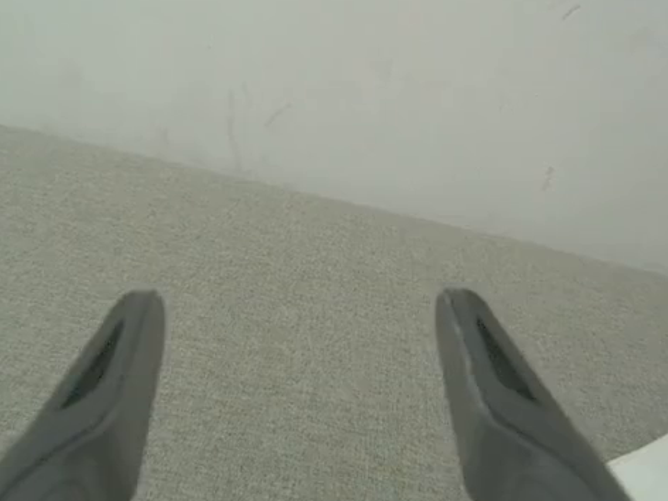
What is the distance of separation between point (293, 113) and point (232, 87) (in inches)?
2.12

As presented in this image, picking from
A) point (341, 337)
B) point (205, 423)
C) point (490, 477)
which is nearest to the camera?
point (490, 477)

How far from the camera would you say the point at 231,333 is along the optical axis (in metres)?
0.287

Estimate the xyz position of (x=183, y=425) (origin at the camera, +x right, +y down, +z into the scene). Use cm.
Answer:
(-5.2, 6.1, 24.5)

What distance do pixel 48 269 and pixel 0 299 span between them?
27 mm

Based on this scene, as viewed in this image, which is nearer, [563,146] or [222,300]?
[222,300]

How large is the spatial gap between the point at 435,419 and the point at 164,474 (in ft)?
0.322

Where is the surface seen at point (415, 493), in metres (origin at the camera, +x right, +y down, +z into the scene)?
(0.027, 0.080, 0.233)

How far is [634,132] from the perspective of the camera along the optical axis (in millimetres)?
528

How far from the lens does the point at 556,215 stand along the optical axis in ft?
1.900

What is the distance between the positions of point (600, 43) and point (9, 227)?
1.342 ft

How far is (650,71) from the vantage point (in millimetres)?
499

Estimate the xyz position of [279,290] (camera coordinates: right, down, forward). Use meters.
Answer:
(-0.025, 0.018, 0.316)

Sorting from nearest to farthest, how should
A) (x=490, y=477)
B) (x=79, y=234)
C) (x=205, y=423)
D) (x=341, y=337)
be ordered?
(x=490, y=477)
(x=205, y=423)
(x=341, y=337)
(x=79, y=234)

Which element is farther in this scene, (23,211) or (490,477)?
(23,211)

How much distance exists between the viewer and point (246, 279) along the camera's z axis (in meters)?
0.321

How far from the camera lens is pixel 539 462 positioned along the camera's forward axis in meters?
0.071

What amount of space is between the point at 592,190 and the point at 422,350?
33.2 centimetres

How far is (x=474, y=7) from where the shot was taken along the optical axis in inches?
19.32

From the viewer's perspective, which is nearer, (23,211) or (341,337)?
(341,337)

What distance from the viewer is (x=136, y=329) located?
3.53 inches

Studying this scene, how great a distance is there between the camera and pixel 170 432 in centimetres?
24.2

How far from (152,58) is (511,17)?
283 mm
